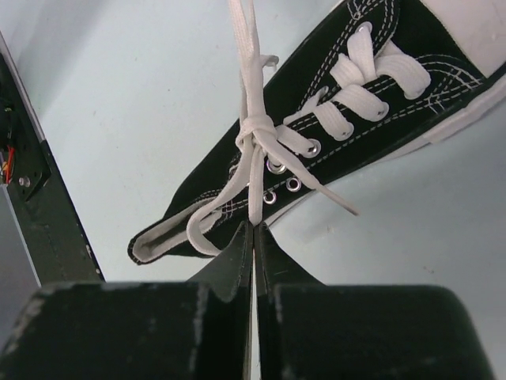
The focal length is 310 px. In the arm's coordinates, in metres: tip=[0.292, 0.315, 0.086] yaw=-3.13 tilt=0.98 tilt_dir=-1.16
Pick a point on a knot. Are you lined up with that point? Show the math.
Knot: at (254, 124)
Where the gripper would land if it went straight down: (305, 215)
Offset right in the image ≈ 0.011 m (as if seen from straight overhead; perspective puts the point's pixel left of the landing spot)
Offset up in the image ≈ 0.045 m
Image right, in the arm's axes = (cos(yaw), sin(yaw)) = (cos(-3.13), sin(-3.13)) = (-1.000, -0.012)
Image up, in the arm's axes = (-sin(yaw), cos(yaw)) = (0.012, -1.000)
Move = offset right × image right + offset up × image up = 0.011 × (-1.000, -0.012) + 0.045 × (0.012, -1.000) = (-0.010, -0.045) m
Goal = tip + move = (0.292, 0.315) + (-0.010, -0.045) = (0.282, 0.270) m
Distance to move = √((-0.010)² + (-0.045)²) = 0.046 m
Lined up (within 0.02 m)? 0.046 ≥ 0.02, so no
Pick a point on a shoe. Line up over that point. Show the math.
Shoe: at (390, 75)
Where the gripper would land if it went straight down: (305, 215)
Offset right in the image ≈ 0.061 m
Offset up in the image ≈ 0.064 m
Image right, in the arm's axes = (cos(yaw), sin(yaw)) = (cos(-3.13), sin(-3.13)) = (-1.000, -0.012)
Image up, in the arm's axes = (-sin(yaw), cos(yaw)) = (0.012, -1.000)
Move = offset right × image right + offset up × image up = 0.061 × (-1.000, -0.012) + 0.064 × (0.012, -1.000) = (-0.060, -0.065) m
Goal = tip + move = (0.292, 0.315) + (-0.060, -0.065) = (0.232, 0.250) m
Distance to move = √((-0.060)² + (-0.065)²) = 0.088 m
Lined up to begin with (within 0.02 m)? 0.088 ≥ 0.02, so no
